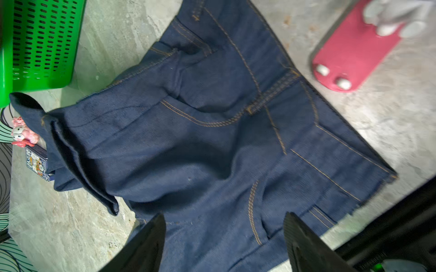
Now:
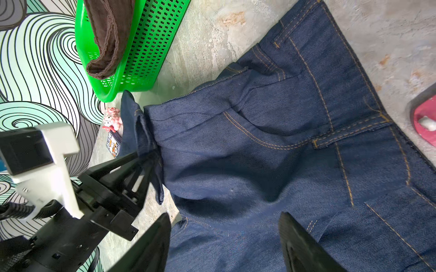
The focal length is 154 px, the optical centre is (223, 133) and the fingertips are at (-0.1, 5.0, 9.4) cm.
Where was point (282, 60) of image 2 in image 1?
[205, 34]
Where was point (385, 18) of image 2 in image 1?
out of view
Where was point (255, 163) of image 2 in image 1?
[203, 145]
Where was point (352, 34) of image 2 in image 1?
out of view
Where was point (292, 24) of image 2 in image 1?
out of view
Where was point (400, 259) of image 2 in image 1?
[319, 187]
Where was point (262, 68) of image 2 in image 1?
[189, 46]
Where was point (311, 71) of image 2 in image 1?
[232, 41]
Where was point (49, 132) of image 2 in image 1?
out of view
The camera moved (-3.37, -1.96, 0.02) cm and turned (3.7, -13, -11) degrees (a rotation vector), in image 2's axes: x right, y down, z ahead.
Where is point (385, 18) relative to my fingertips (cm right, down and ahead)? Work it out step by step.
In image 1: out of view, so can't triangulate
Estimated depth ≈ 15.1 cm
Right of the camera ≈ 15.9 cm
Down from the camera ≈ -10.7 cm
From the fingertips = (right, down, depth) − fingertips = (15.9, -10.7, 15.1) − (-0.1, 5.0, 9.4) = (16.0, -15.7, 5.7) cm
If I closed now, would that point be between the fingertips? no
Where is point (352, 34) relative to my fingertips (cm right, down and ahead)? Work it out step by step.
In image 1: out of view, so can't triangulate
Estimated depth ≈ 16.4 cm
Right of the camera ≈ 13.8 cm
Down from the camera ≈ -10.0 cm
From the fingertips = (right, down, depth) − fingertips = (13.8, -10.0, 16.4) − (-0.1, 5.0, 9.4) = (13.9, -15.0, 7.0) cm
If I closed now, would that point be between the fingertips? no
